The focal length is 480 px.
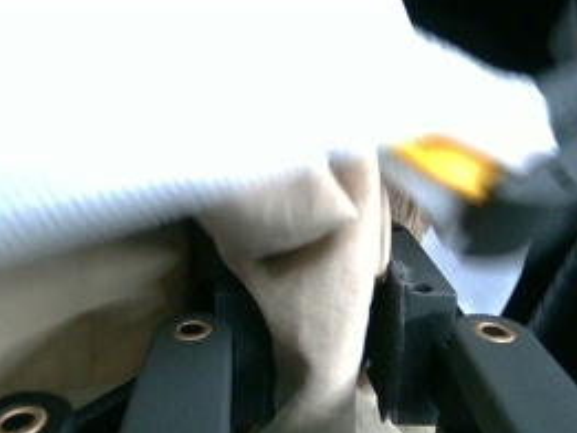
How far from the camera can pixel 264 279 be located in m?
0.080

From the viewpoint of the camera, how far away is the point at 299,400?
0.080 meters

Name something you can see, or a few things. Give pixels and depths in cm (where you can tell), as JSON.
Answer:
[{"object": "white fabric", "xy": [80, 102]}, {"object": "beige cloth", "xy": [312, 248], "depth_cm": 7.8}]

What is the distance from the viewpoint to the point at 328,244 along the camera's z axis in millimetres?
78

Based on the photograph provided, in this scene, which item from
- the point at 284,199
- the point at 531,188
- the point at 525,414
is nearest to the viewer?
the point at 525,414

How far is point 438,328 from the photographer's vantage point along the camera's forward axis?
7.7 centimetres

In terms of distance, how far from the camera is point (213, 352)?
0.067 meters

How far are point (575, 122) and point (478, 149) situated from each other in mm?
30

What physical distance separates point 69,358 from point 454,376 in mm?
70

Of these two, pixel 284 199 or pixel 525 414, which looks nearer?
pixel 525 414

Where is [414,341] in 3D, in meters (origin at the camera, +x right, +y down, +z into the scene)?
(0.020, 0.020, 0.078)

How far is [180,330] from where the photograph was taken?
0.074 meters

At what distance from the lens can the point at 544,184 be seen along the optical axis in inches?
4.47

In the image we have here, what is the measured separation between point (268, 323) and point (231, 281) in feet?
0.036

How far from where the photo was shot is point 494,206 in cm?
11.4

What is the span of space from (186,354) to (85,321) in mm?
35

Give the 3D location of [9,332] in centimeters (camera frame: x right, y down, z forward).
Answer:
(-5.1, 2.1, 8.5)

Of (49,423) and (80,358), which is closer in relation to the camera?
(49,423)
